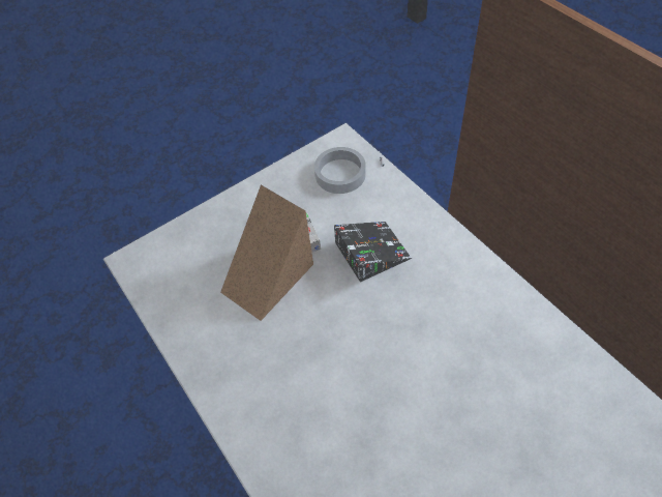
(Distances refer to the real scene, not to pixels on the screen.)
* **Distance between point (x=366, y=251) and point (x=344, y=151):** 23.8cm
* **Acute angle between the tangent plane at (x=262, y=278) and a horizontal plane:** 47 degrees
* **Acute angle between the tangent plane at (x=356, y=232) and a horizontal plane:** 27 degrees
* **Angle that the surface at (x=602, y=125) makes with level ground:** 90 degrees
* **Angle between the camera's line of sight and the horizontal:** 54 degrees
